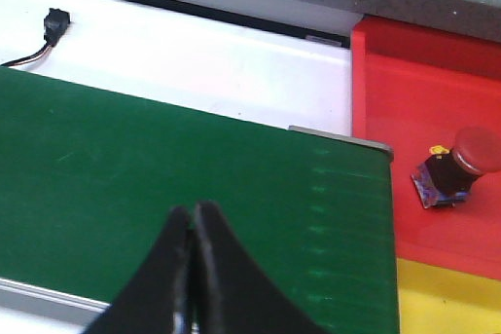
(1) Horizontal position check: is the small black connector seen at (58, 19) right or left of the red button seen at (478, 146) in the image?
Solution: Left.
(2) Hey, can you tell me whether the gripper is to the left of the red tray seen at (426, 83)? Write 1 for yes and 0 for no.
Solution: 1
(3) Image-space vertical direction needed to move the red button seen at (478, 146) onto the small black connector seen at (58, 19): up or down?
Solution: Up.
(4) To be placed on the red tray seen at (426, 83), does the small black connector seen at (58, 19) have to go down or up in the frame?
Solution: Down.
